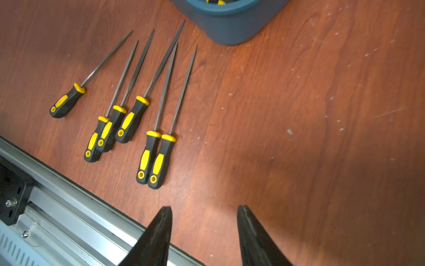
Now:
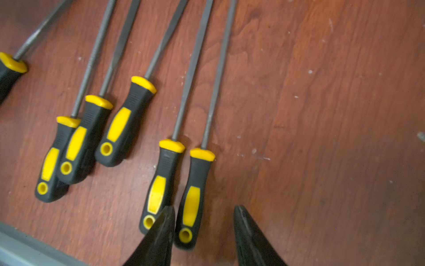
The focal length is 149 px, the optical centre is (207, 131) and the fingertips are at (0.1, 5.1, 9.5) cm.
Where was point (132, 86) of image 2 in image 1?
[136, 101]
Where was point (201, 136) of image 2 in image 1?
[169, 128]
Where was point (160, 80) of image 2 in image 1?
[152, 98]
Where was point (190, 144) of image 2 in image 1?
[164, 133]
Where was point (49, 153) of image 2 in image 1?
[93, 135]
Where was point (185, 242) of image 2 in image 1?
[152, 182]
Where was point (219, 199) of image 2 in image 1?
[178, 165]
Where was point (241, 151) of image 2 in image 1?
[191, 138]
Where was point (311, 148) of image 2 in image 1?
[229, 137]
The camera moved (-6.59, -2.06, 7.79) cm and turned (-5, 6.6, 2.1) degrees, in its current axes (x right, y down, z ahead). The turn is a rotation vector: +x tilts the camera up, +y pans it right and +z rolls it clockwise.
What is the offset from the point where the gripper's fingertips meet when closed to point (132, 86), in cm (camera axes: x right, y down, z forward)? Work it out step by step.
In image 1: (136, 101)
Lens distortion: small
With the camera's turn undone = (136, 101) rotated by (5, -6.6, -2.1) degrees = (110, 88)
Shift in x = 110 - 132 = -22 px
Pixels from centre = 110 - 207 = -97 px
Depth = (focal length * move right - pixels from centre * move ahead) / shift = (149 * (-6.59) - (-97) * 7.79) / (-22) = (-981.91 - (-755.63)) / (-22) = -226.28 / (-22) = 10.3 cm
Right of the camera: about -5.2 cm
Down from the camera: about -2.9 cm
From the fingertips = (right, down, depth) - fingertips = (-5.2, -2.9, 10.3) - (0.1, 5.1, 9.5) = (-5.3, -8.0, 0.8) cm
Is that point where the fingertips would close? no
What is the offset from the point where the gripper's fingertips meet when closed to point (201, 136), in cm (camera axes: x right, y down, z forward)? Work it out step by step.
In image 1: (169, 128)
Lens distortion: small
With the camera's turn undone = (169, 128) rotated by (5, -6.6, -2.1) degrees = (149, 116)
Shift in x = 149 - 201 = -52 px
Pixels from centre = 149 - 207 = -58 px
Depth = (focal length * move right - pixels from centre * move ahead) / shift = (149 * (-6.59) - (-58) * 7.79) / (-52) = (-981.91 - (-451.82)) / (-52) = -530.09 / (-52) = 10.2 cm
Right of the camera = (x - centre x) * depth / focal length = (201 - 207) * 10.2 / 149 = -0.4 cm
Down from the camera = (y - centre y) * depth / focal length = (136 - 131) * 10.2 / 149 = 0.3 cm
From the fingertips = (right, down, depth) - fingertips = (-0.4, 0.3, 10.2) - (0.1, 5.1, 9.5) = (-0.5, -4.8, 0.7) cm
Is that point where the fingertips would close? no
